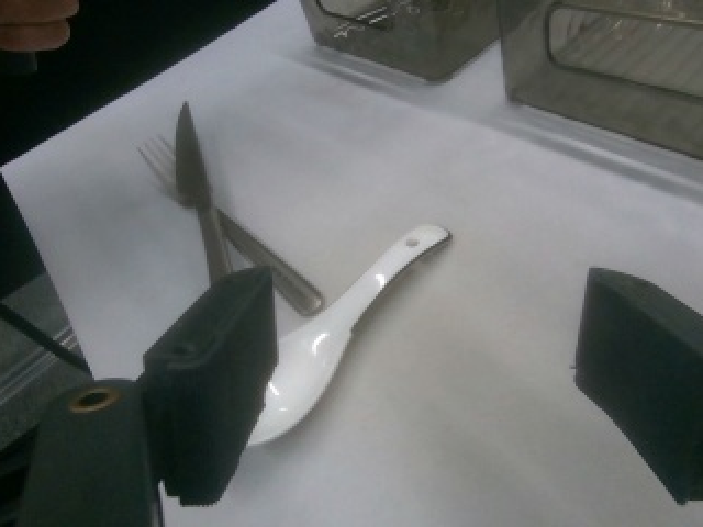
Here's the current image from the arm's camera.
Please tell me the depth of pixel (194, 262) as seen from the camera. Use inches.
Around 10.8 inches
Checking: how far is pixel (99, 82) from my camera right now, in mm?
Around 998 millimetres
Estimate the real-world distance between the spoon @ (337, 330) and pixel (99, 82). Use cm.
Around 102.0 centimetres
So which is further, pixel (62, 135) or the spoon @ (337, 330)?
Pixel (62, 135)
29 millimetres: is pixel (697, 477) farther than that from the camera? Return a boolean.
True
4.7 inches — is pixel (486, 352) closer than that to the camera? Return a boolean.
False
